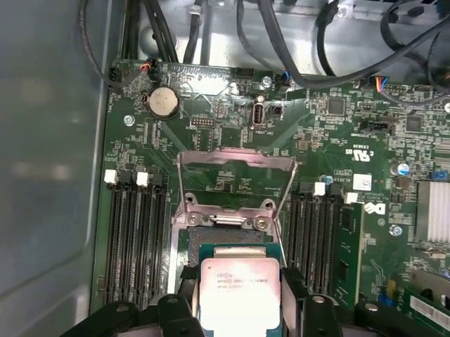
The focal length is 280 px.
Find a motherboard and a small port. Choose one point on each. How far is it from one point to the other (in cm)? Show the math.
Motherboard: at (221, 154), depth ≈ 19.7 cm
Small port: at (258, 109), depth ≈ 18.7 cm
Offset across the image ≈ 3.9 cm
Depth offset = 19.7 - 18.7 = 1.0 cm
Straight-line distance = sqrt(offset across the image^2 + depth offset^2) = sqrt(3.9^2 + 1.0^2) = 4.0 cm
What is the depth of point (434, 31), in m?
0.18
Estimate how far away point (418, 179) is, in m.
0.20
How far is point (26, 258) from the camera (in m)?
0.13
